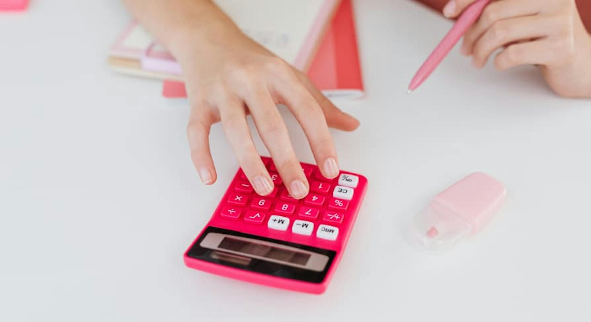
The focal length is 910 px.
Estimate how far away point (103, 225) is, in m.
0.562
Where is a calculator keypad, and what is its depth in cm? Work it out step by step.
Position in the image: (291, 208)
Endpoints: (222, 206), (348, 202)
Size in pixels = √((348 - 222)² + (206 - 202)²) = 126 px
Physical size ≈ 7.7 cm
Depth = focal length · physical size / size in pixels = 910 · 7.7 / 126 = 55.6 cm
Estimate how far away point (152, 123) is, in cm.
64.3
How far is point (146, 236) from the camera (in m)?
0.555
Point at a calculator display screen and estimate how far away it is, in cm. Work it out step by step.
Position in the image: (262, 254)
Endpoints: (194, 243), (330, 266)
Size in pixels = √((330 - 194)² + (266 - 243)²) = 138 px
Physical size ≈ 7.9 cm
Depth = focal length · physical size / size in pixels = 910 · 7.9 / 138 = 52.1 cm
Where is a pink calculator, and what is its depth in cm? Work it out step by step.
Position in the image: (280, 231)
Endpoints: (184, 258), (360, 207)
Size in pixels = √((360 - 184)² + (258 - 207)²) = 183 px
Physical size ≈ 10.8 cm
Depth = focal length · physical size / size in pixels = 910 · 10.8 / 183 = 53.7 cm
